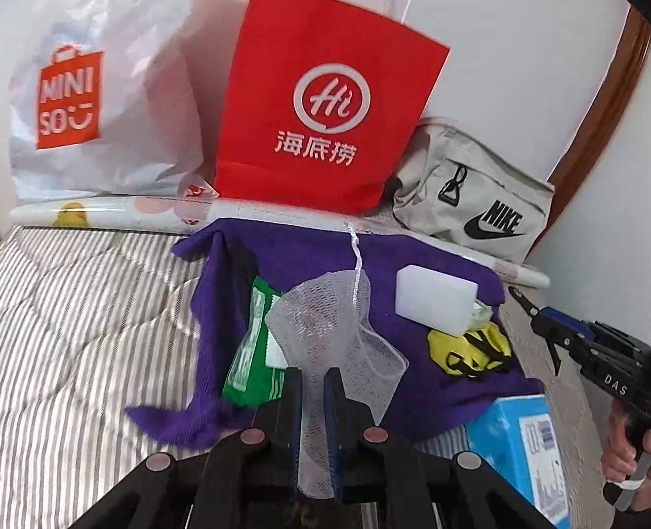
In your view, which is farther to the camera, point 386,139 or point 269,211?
point 386,139

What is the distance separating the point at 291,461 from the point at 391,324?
253 millimetres

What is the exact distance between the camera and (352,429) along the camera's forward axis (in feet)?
0.255

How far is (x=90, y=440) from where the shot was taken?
13.8cm

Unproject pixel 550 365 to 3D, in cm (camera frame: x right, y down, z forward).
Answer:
(37.4, 15.0, 37.7)

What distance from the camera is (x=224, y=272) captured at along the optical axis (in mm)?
253

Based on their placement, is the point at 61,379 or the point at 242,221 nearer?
the point at 61,379

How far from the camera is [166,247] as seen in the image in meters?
0.285

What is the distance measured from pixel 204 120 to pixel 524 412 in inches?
18.49

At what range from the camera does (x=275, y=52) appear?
0.829 feet

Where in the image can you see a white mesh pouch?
(336, 332)

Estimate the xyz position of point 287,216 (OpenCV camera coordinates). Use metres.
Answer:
(-0.040, -0.051, 0.321)

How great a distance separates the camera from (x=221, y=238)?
267 millimetres

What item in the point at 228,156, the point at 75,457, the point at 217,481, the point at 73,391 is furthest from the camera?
the point at 228,156

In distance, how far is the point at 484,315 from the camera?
0.984 ft

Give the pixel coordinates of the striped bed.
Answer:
[44, 351]

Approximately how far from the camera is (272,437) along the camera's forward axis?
0.073 meters

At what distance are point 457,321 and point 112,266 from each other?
1.129ft

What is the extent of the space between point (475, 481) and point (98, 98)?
13.37 inches
